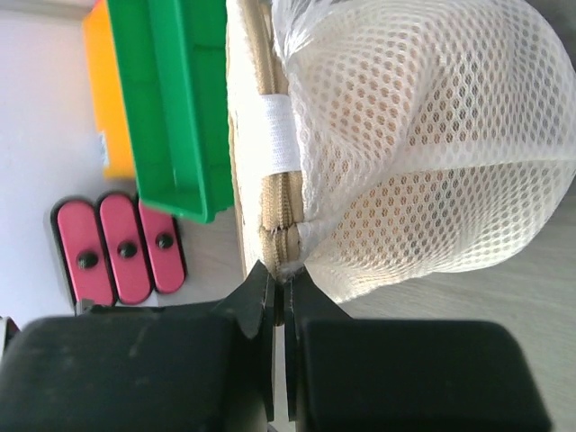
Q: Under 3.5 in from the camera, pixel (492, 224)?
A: no
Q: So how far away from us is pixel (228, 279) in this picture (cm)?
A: 51.3
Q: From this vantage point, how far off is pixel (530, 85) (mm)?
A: 144
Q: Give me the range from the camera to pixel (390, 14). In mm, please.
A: 134
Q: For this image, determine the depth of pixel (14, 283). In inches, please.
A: 27.0
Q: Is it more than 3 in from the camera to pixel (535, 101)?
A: yes
